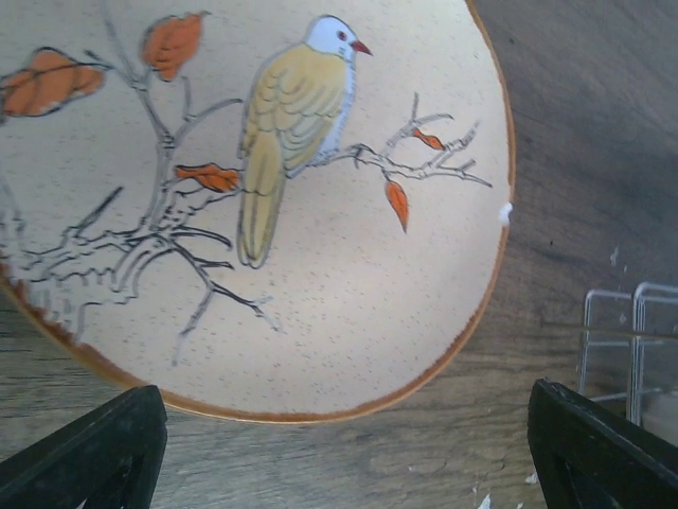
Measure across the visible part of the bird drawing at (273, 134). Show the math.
Actual size ≈ 3.5 cm
Edge pixels: (242, 124), (331, 155)
Apparent size = √((331 - 242)² + (155 - 124)²) = 94 px
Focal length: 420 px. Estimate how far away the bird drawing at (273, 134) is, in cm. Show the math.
Depth = focal length · actual size / apparent size = 420 · 3.5 / 94 = 15.6 cm
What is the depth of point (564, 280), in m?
0.257
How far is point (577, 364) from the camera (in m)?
0.262
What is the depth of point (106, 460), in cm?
7.3
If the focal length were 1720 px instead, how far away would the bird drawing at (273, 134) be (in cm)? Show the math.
Depth = focal length · actual size / apparent size = 1720 · 3.5 / 94 = 64.0 cm
